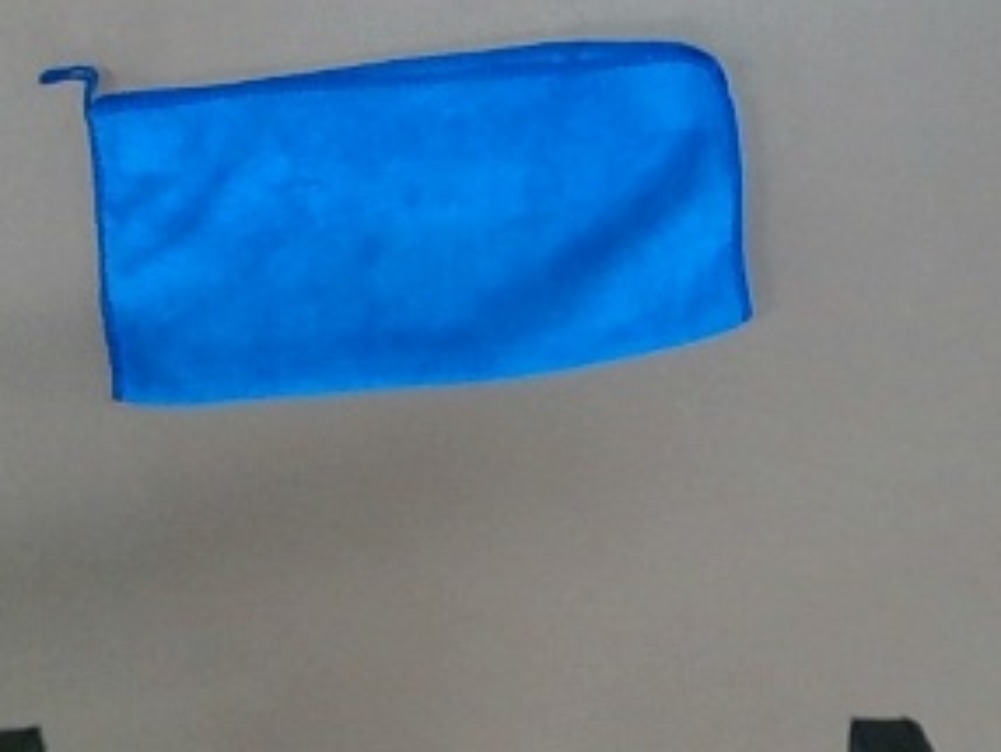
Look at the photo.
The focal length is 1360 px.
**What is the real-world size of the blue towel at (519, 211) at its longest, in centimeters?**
30 centimeters end to end.

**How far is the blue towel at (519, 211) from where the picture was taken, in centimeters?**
Maybe 63 centimeters.

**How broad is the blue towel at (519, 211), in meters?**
Best guess: 0.15 meters.

